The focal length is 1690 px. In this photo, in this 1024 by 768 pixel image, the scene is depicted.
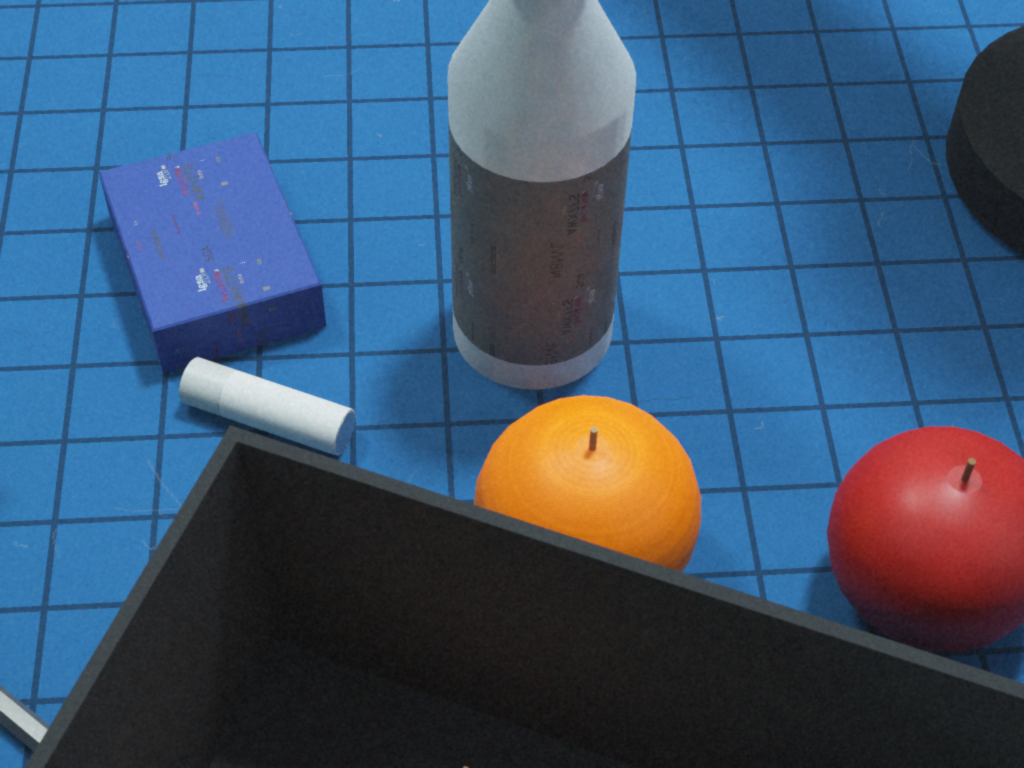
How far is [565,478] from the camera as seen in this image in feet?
1.777

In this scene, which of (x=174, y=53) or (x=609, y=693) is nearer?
(x=609, y=693)

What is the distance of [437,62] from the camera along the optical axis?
0.765 metres

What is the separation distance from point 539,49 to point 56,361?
0.243 metres

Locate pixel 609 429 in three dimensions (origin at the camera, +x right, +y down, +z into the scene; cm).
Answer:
(3.2, 1.5, 55.3)

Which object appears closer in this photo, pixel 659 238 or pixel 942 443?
pixel 942 443

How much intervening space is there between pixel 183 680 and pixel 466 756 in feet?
0.339

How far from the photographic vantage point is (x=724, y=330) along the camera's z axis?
2.201ft

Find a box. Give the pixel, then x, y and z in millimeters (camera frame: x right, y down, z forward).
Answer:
[212, 251], at (-117, -52, 657)

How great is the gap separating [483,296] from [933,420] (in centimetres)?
18.0

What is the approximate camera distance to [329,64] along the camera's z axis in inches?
30.06

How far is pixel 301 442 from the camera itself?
0.626 metres

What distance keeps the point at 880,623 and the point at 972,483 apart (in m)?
0.056

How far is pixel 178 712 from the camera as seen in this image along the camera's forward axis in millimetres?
507

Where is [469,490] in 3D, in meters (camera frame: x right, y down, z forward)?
(-0.016, 0.039, 0.622)

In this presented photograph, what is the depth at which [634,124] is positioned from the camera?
2.436 feet

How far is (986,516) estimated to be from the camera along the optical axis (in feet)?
1.760

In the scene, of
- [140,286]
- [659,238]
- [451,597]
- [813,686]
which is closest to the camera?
[813,686]
